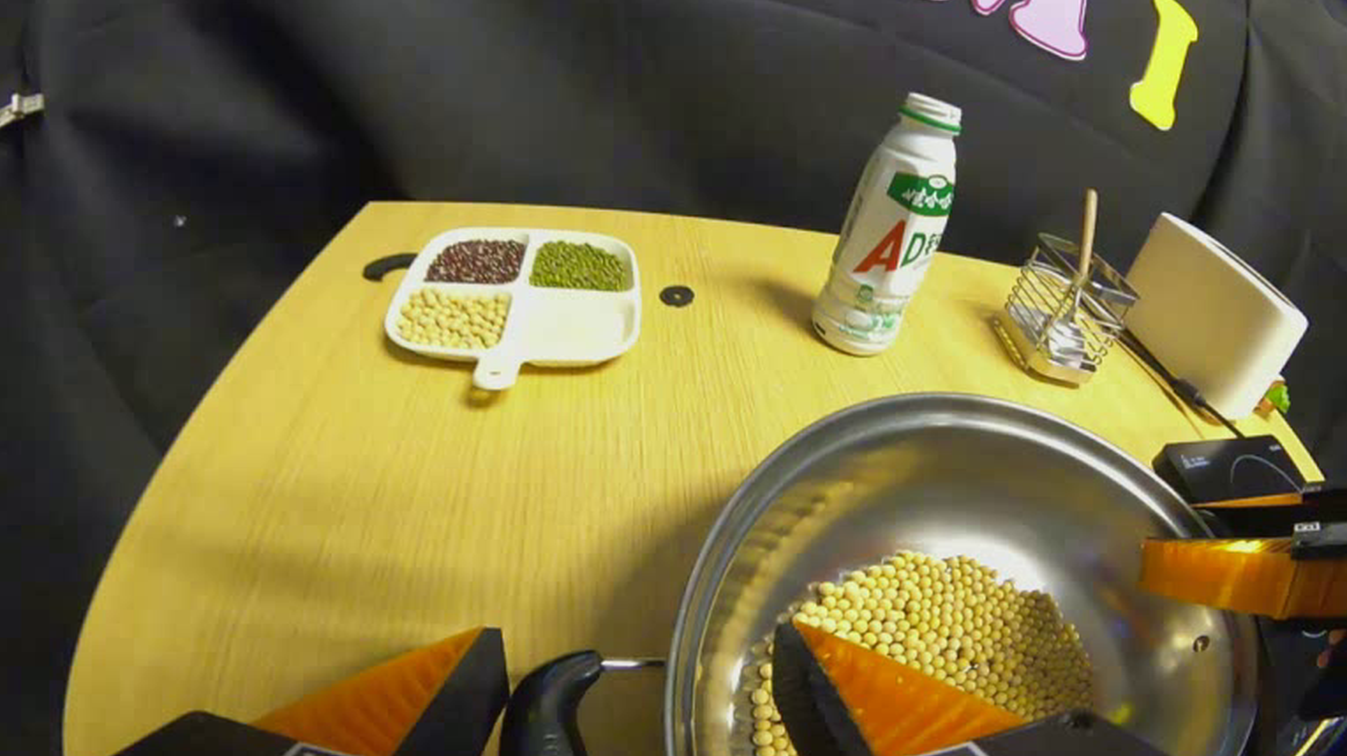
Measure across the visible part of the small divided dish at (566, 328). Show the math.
Physical size ≈ 16.0 cm
Opposite edges: (388, 309), (640, 309)
Size in the image = 640 − 388 = 252 px
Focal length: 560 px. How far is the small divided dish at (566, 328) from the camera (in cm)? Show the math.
Depth = focal length × physical size ÷ size in the image = 560 × 16.0 ÷ 252 = 35.6 cm
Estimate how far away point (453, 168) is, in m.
0.503
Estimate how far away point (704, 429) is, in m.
0.298
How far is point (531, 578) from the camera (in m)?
0.215
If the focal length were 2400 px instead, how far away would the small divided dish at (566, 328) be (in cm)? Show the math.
Depth = focal length × physical size ÷ size in the image = 2400 × 16.0 ÷ 252 = 152.4 cm
